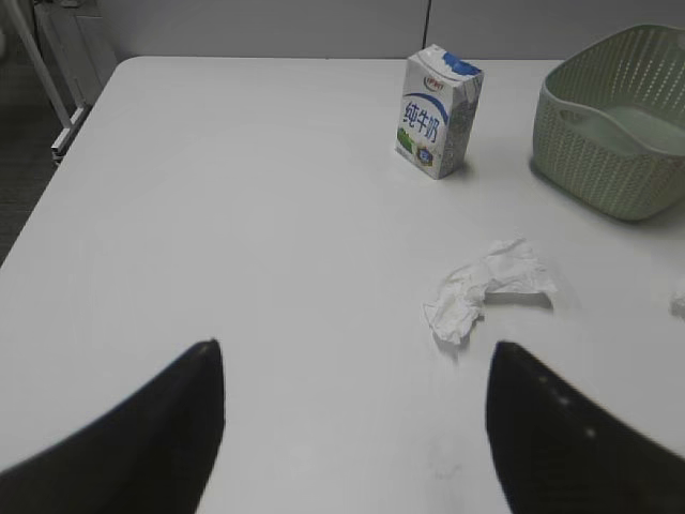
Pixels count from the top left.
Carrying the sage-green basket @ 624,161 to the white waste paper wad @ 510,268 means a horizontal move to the left in the frame.
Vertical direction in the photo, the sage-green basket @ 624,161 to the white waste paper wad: down.
